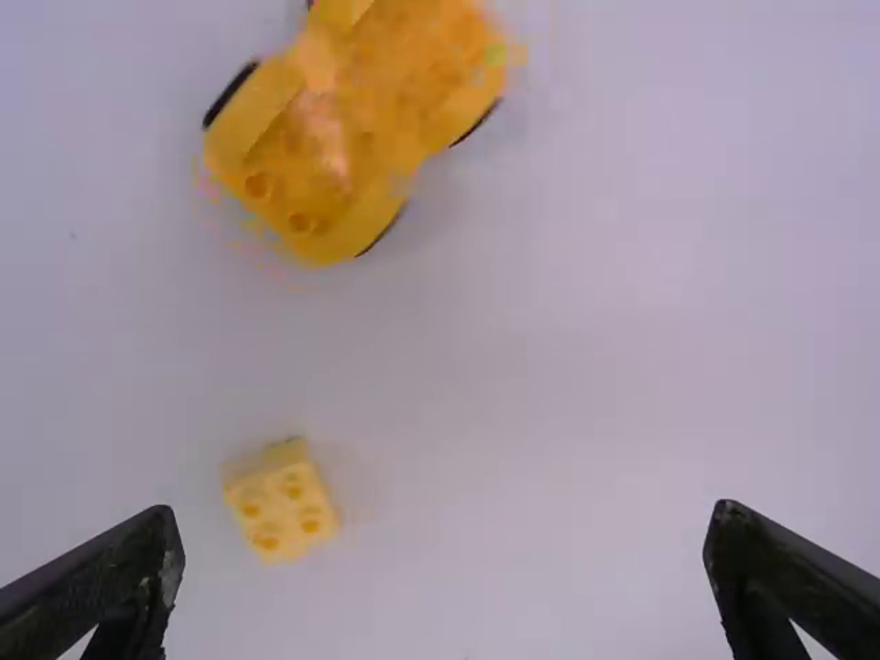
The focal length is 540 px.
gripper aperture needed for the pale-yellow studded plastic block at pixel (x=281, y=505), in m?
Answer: ~0.034 m
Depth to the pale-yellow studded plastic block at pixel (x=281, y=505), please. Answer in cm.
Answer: ~19.8 cm
